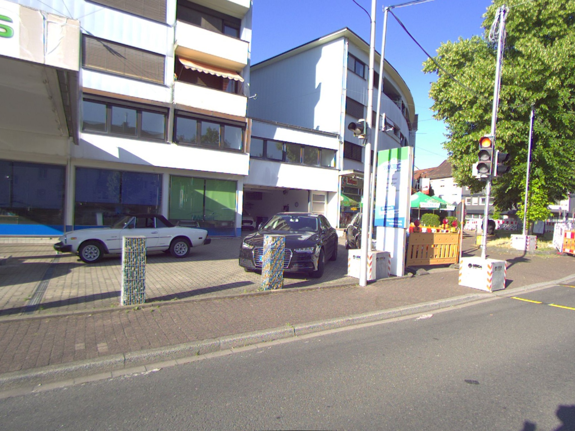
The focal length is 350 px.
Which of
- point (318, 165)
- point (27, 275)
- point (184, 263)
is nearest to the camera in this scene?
point (27, 275)

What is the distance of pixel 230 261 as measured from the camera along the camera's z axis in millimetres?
9748

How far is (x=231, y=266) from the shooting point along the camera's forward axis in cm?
894

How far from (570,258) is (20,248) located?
1907 centimetres

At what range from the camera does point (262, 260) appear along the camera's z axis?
651cm

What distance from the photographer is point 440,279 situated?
8138 mm

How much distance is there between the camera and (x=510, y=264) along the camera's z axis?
10.8m

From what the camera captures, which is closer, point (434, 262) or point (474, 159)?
point (474, 159)

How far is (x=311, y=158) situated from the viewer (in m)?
22.9

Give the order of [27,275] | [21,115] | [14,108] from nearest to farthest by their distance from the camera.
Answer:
[27,275], [14,108], [21,115]

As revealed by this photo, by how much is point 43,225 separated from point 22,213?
78 cm

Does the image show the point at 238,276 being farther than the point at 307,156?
No

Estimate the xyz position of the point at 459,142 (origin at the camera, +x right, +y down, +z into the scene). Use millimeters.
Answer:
(8183, -3361, 16612)

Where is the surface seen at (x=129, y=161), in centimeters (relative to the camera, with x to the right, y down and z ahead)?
(-674, -224, 1538)

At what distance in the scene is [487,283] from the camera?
24.7 ft

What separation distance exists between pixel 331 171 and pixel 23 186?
14786mm

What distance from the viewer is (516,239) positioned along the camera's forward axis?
581 inches

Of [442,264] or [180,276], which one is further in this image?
[442,264]

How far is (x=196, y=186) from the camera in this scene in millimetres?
17378

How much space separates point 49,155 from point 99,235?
7.07m

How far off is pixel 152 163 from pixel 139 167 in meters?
0.73

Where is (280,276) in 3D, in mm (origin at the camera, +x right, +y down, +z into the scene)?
(-149, 1299, 7853)

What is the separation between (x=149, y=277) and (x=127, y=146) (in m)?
9.52
